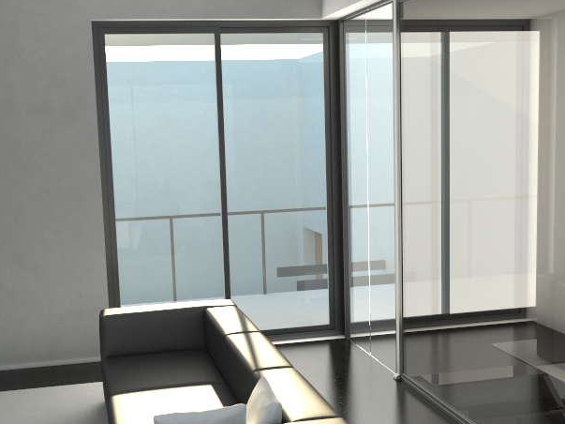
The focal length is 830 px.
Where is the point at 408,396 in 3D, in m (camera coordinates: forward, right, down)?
(5.62, 0.85, 1.25)

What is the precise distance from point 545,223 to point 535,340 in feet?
1.97

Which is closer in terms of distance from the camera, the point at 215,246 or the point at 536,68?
the point at 536,68

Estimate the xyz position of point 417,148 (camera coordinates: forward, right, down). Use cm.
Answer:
(550, 89, -41)

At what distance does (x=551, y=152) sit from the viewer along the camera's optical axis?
397 cm

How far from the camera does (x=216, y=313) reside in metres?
5.30

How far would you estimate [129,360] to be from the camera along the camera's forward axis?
17.3ft

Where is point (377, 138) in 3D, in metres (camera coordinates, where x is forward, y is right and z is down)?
(6.24, 0.71, -0.55)

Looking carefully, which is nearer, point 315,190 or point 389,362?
point 389,362

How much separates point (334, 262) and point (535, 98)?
3387 millimetres

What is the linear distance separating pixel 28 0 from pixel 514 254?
4.13m

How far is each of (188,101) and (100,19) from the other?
0.93m

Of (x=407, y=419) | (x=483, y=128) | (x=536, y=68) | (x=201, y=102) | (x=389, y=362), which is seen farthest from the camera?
(x=201, y=102)

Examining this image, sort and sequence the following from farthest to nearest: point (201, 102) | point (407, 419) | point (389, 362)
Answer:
1. point (201, 102)
2. point (389, 362)
3. point (407, 419)

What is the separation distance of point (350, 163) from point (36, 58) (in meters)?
2.61

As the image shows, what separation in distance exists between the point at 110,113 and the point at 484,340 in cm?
352

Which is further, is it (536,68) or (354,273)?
(354,273)

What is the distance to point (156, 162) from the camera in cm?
677

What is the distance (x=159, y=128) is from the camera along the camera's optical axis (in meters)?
6.75

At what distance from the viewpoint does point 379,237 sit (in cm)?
631

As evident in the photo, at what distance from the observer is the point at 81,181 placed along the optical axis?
6.54m

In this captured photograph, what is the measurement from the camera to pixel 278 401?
337 cm

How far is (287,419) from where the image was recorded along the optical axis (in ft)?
11.2
